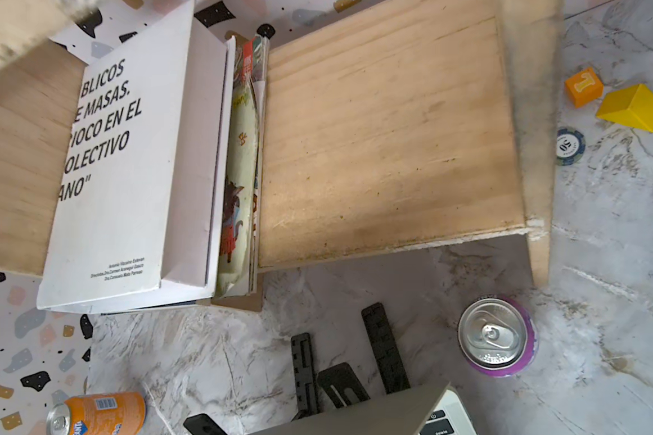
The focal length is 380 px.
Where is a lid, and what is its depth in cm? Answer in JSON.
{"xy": [58, 421], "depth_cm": 52.3}
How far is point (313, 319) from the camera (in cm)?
52.0
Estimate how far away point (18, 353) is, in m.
0.665
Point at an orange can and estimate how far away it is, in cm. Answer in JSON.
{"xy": [92, 418], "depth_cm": 53.8}
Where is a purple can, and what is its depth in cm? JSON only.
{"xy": [497, 337], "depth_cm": 30.9}
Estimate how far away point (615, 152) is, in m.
0.409
